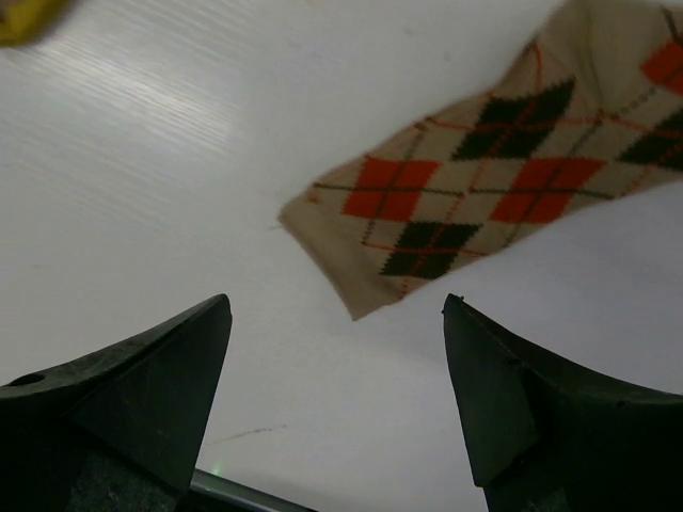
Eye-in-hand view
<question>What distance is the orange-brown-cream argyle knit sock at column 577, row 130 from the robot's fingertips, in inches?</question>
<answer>5.3</answer>
